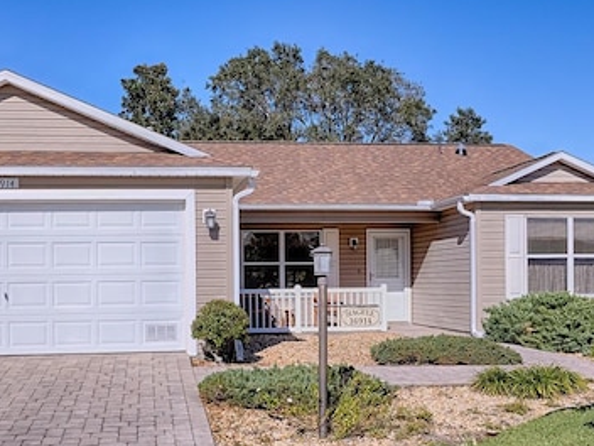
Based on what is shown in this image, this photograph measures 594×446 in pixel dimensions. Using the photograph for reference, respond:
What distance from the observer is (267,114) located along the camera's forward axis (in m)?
38.6

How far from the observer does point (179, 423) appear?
650cm

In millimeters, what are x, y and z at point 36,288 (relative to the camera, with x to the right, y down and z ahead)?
(-4302, 1064, 10437)

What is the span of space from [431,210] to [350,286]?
271cm

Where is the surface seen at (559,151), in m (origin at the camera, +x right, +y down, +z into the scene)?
(5.70, -1.53, 15.09)

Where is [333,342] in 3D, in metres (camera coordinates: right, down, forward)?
(0.71, 2.38, 13.04)

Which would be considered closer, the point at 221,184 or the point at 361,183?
the point at 221,184

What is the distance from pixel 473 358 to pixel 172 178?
5.67m

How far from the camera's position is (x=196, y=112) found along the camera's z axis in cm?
3767

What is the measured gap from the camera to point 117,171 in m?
10.6

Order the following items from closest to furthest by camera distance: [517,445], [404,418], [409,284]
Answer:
[517,445] → [404,418] → [409,284]

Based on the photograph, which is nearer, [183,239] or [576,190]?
[183,239]

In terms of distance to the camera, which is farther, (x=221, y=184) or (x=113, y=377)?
(x=221, y=184)

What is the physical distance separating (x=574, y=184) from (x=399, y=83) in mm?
26181

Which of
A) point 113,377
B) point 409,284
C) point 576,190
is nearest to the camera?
point 113,377

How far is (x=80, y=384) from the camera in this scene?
823 centimetres

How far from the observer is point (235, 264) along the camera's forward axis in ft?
36.4

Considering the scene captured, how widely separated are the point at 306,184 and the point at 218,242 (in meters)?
6.00

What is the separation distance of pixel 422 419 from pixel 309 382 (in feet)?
4.44

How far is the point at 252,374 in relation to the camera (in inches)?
313

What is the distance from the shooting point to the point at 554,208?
47.1 ft

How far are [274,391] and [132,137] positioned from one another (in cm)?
640

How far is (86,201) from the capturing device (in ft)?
35.2
